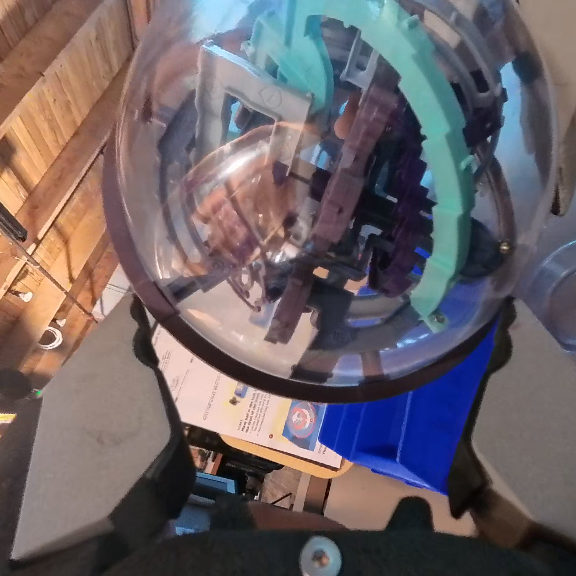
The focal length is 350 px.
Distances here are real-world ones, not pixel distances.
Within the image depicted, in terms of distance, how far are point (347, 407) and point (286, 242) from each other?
43.8 centimetres

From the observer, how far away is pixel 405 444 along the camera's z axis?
285 mm

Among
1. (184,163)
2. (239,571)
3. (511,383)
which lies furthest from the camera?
(184,163)

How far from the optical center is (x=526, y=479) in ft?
0.19

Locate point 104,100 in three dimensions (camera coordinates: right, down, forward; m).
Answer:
(-2.228, -2.306, 4.885)

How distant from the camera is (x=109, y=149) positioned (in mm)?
119

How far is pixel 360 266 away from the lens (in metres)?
0.11

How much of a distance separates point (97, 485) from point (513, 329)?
10.6cm

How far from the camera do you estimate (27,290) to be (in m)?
4.85

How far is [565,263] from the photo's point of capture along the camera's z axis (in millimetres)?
311

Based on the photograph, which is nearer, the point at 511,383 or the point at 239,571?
the point at 239,571

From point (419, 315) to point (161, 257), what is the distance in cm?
8.2

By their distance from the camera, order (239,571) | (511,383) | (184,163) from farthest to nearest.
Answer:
(184,163), (511,383), (239,571)

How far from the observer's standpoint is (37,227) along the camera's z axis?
163.87 inches

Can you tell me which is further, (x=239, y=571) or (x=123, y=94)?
(x=123, y=94)

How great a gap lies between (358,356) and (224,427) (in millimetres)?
506

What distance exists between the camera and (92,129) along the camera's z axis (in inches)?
185.30

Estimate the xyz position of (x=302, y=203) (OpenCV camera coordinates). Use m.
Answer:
(0.005, -0.023, 0.102)

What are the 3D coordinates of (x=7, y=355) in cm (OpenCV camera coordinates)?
(-338.1, 86.4, 469.3)

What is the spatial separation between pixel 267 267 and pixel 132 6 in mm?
5880

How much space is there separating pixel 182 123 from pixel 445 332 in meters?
0.10

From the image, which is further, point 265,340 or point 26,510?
point 265,340

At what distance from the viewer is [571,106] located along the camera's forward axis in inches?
4.72
